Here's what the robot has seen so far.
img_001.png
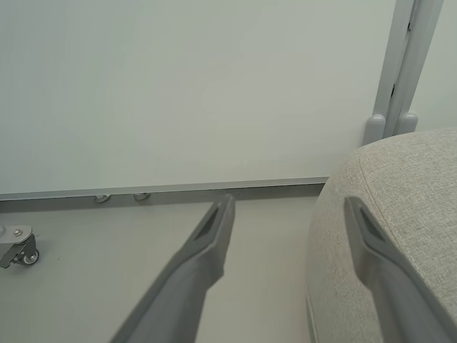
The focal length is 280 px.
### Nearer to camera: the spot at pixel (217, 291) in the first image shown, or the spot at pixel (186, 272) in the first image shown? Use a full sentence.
The nearer to the camera, of the spot at pixel (217, 291) in the first image shown and the spot at pixel (186, 272) in the first image shown, is the spot at pixel (186, 272) in the first image shown.

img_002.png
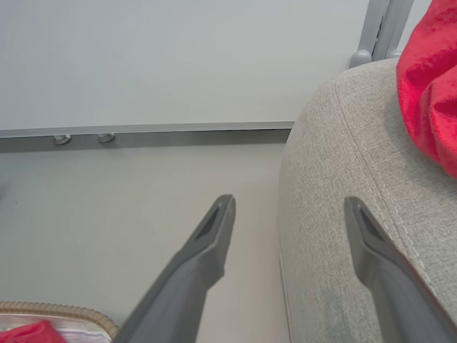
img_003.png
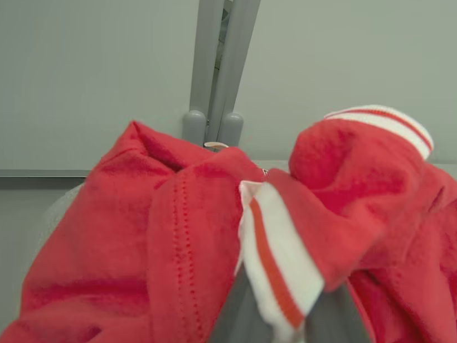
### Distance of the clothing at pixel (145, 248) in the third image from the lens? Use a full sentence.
Measured from the camera, the clothing at pixel (145, 248) in the third image is 11.9 cm away.

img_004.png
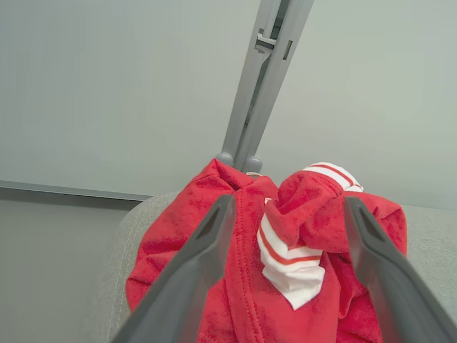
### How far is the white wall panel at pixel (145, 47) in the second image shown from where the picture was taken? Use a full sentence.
The camera sees the white wall panel at pixel (145, 47) in the second image shown at a depth of 51.4 cm.

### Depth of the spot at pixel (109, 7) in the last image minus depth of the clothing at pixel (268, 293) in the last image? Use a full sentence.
Relative to the camera, the spot at pixel (109, 7) in the last image is deeper than the clothing at pixel (268, 293) in the last image by 27.8 cm.

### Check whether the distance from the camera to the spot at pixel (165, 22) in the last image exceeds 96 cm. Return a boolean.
False

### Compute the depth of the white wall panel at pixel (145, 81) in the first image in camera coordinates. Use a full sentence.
The depth of the white wall panel at pixel (145, 81) in the first image is 53.3 cm.

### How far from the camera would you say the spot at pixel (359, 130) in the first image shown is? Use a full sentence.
The distance between the lens and the spot at pixel (359, 130) in the first image shown is 55.3 cm.

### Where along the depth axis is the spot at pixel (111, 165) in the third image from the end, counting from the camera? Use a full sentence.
The depth of the spot at pixel (111, 165) in the third image from the end is 67.3 cm.

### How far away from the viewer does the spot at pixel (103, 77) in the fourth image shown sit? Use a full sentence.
Seen from the camera, the spot at pixel (103, 77) in the fourth image shown lies at a depth of 52.7 cm.

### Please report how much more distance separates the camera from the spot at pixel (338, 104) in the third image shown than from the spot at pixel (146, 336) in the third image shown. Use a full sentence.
Along the optical axis, the spot at pixel (338, 104) in the third image shown is offset behind the spot at pixel (146, 336) in the third image shown by 45.1 cm.

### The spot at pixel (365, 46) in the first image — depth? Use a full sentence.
The spot at pixel (365, 46) in the first image is at a depth of 45.6 cm.

